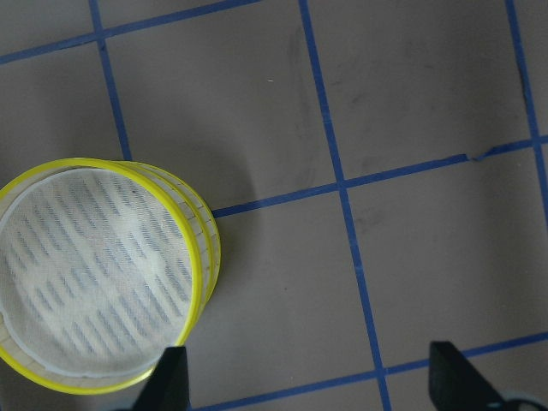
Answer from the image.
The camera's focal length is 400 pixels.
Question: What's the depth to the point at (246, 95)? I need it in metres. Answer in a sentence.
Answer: The point at (246, 95) lies at roughly 0.488 metres from the camera.

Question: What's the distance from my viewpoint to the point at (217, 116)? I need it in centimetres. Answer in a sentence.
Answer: Looking through the camera, the point at (217, 116) is about 49.0 centimetres away.

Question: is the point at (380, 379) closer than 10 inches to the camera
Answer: no

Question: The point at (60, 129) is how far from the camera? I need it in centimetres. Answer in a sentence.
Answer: The depth of the point at (60, 129) is 49.0 centimetres.

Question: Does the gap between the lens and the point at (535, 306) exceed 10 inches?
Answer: yes

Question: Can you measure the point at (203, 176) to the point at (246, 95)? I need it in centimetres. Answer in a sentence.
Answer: The 3D distance between the point at (203, 176) and the point at (246, 95) comes to 11.3 centimetres.

